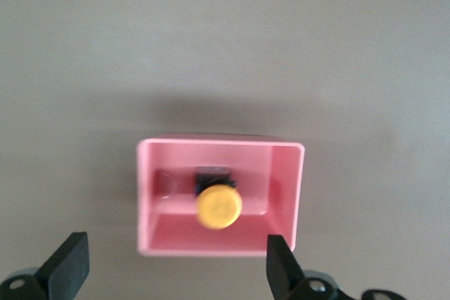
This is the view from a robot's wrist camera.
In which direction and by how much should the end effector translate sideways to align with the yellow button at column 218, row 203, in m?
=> right by 0.03
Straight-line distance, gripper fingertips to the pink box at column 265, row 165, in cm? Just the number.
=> 19
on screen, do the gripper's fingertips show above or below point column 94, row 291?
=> above
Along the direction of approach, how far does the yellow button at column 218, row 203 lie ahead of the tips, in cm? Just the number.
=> 10
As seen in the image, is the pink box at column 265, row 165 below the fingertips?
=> no
